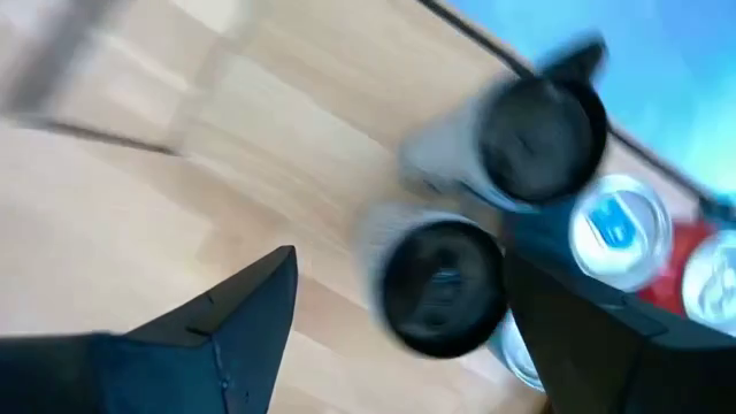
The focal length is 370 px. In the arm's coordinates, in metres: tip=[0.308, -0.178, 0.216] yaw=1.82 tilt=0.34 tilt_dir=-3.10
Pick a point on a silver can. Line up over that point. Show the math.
Silver can: at (619, 217)
Spot straight below the gripper: (363, 224)
Gap right in the image ≈ 0.109 m
Gap up in the image ≈ 0.011 m
Image right, in the arm's axes = (cos(yaw), sin(yaw)) = (cos(1.82), sin(1.82)) = (-0.247, 0.969)
Image up, in the arm's axes = (-sin(yaw), cos(yaw)) = (-0.969, -0.247)
Move = gap right × image right + gap up × image up = 0.109 × (-0.247, 0.969) + 0.011 × (-0.969, -0.247) = (-0.038, 0.103) m
New position = tip + move = (0.308, -0.178) + (-0.038, 0.103) = (0.270, -0.075) m
Distance to move = √((-0.038)² + 0.103²) = 0.110 m
Lined up to begin with (within 0.02 m)? 0.110 ≥ 0.02, so no
